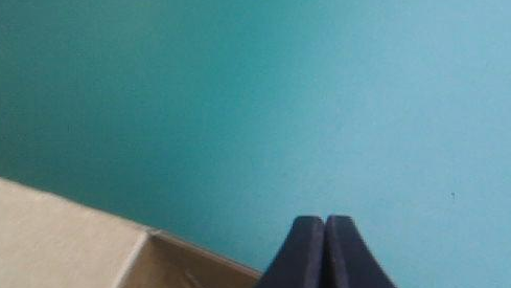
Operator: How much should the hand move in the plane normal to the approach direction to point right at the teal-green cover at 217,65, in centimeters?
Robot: 7.8 to the left, then 2.9 down
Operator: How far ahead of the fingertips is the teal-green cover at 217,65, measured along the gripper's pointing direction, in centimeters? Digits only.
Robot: 27.6
